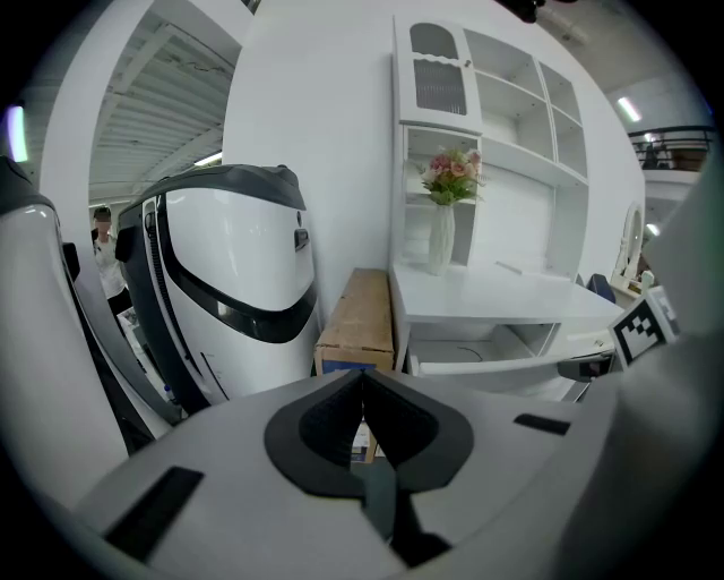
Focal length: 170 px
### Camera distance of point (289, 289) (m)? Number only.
0.465

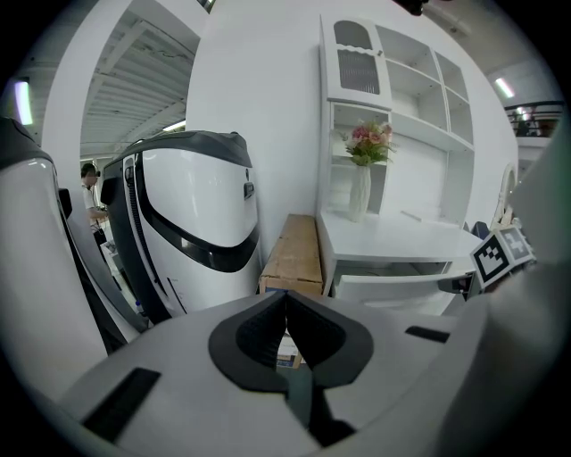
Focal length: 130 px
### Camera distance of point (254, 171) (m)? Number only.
0.828

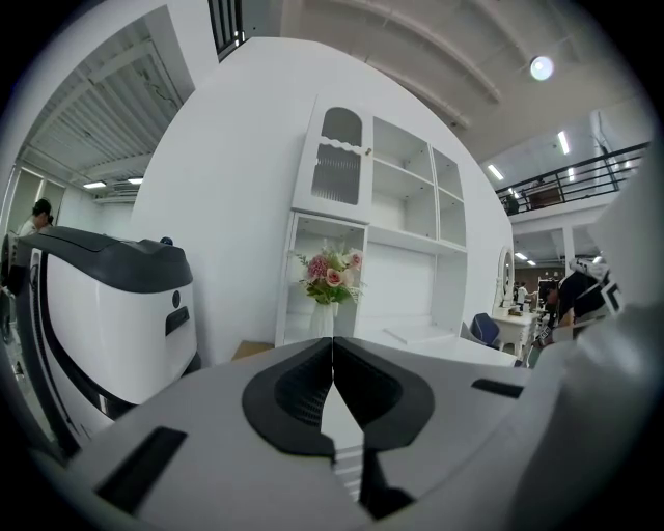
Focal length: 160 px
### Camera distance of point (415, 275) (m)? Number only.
0.957

